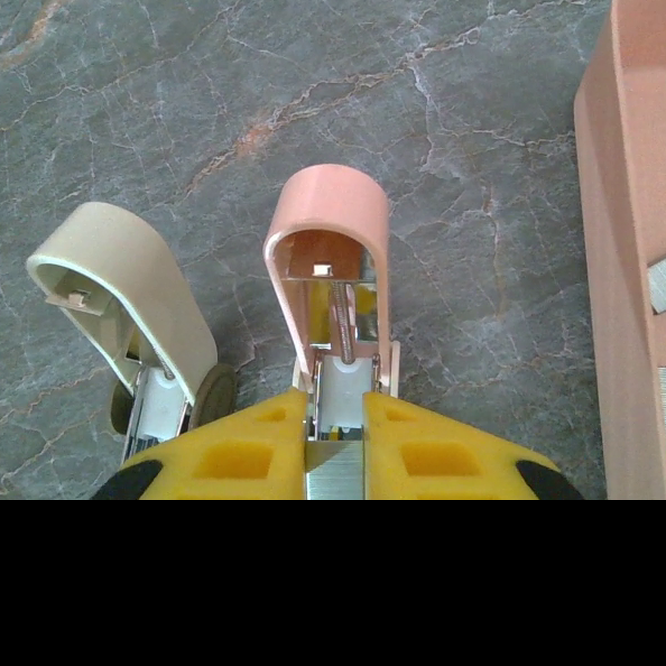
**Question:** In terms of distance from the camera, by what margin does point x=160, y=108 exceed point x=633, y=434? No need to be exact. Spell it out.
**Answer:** Seven centimetres

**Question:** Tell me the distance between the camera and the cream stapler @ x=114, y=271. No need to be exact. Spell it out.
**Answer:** Eight centimetres

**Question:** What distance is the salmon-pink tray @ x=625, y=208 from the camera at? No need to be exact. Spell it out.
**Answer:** Nine centimetres

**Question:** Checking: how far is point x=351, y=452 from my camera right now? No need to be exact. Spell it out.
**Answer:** Ten centimetres

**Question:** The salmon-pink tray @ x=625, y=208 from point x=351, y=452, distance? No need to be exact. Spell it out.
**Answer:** Eight centimetres

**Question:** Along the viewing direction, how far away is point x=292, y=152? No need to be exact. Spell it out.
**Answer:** Fifteen centimetres

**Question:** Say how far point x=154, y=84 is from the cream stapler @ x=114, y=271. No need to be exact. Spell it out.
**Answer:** Twelve centimetres

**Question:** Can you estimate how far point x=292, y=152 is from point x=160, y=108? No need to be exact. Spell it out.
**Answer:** Six centimetres

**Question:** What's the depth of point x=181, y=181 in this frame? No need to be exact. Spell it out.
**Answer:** Sixteen centimetres

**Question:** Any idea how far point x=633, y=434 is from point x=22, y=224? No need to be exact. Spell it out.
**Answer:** Twenty centimetres

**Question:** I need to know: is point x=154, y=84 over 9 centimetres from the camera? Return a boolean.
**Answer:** True

